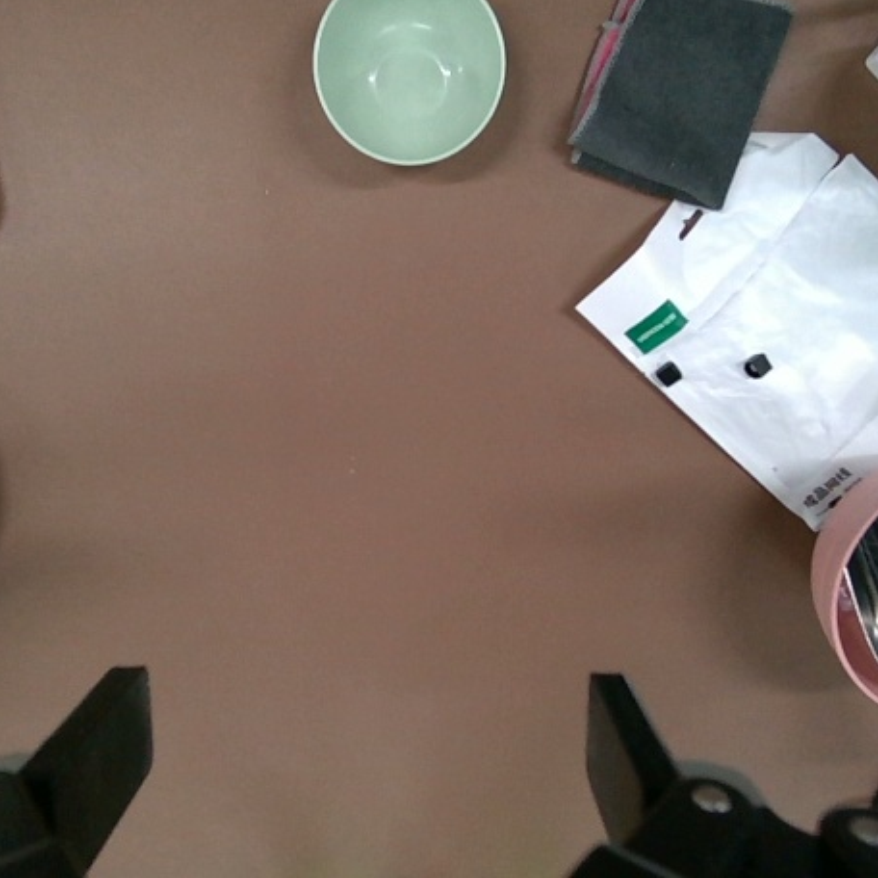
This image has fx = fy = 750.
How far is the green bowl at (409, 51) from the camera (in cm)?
47.5
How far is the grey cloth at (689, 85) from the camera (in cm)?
52.7
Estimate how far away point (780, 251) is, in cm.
54.0
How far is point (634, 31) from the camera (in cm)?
49.5
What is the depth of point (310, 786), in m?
0.64
